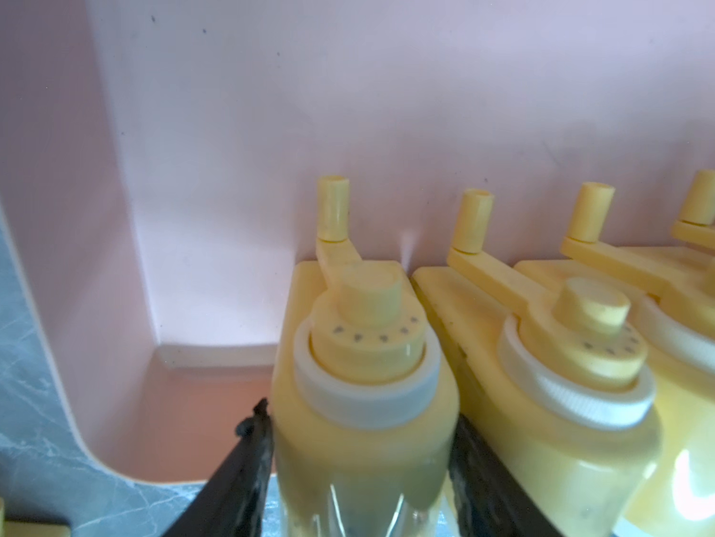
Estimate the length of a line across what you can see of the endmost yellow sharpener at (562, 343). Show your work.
Physical size ≈ 4.8 cm
Edges: (469, 418), (624, 295)
Size in the image = sqrt((624 - 469)^2 + (418 - 295)^2) = 198 px
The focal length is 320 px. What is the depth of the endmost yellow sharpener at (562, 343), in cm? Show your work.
Distance from the camera = focal length * physical size / size in the image = 320 * 4.8 / 198 = 7.8 cm
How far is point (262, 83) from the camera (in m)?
0.109
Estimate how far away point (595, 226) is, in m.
0.119
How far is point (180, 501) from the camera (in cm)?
18.3
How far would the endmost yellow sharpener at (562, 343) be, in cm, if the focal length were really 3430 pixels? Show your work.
Distance from the camera = focal length * physical size / size in the image = 3430 * 4.8 / 198 = 83.2 cm
